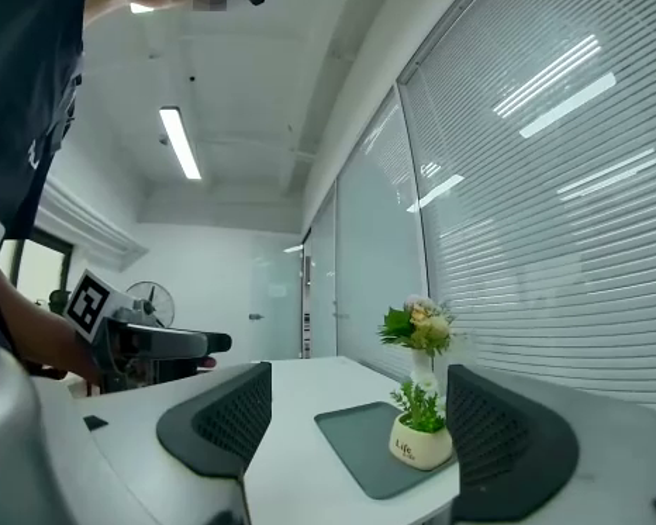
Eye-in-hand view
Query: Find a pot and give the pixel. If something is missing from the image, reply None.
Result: (418, 444)
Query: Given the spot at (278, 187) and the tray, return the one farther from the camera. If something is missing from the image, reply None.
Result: spot at (278, 187)
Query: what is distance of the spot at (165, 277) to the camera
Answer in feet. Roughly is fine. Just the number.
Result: 9
